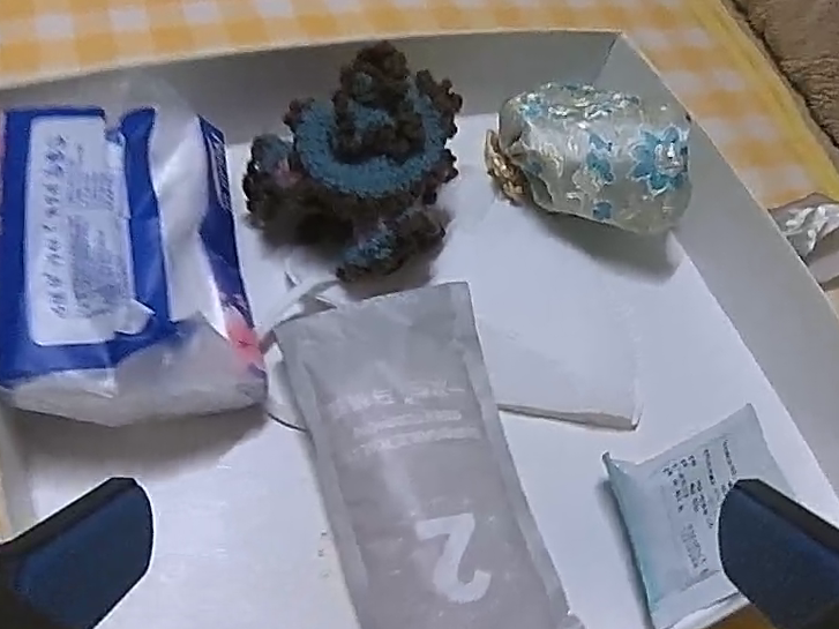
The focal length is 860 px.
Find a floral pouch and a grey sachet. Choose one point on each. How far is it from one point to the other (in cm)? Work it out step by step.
Floral pouch: at (600, 161), depth ≈ 36.4 cm
Grey sachet: at (439, 507), depth ≈ 27.3 cm
Gap across the image ≈ 14.3 cm
Depth gap = 36.4 − 27.3 = 9.1 cm
Total distance = √(gap across the image² + depth gap²) = √(14.3² + 9.1²) = 16.9 cm
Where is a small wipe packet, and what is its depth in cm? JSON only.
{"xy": [681, 518], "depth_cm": 30.4}
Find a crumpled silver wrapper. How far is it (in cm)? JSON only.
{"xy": [819, 230], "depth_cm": 43.7}
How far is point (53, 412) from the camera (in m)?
0.26
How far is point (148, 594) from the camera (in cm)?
25.1
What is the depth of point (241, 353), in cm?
28.2
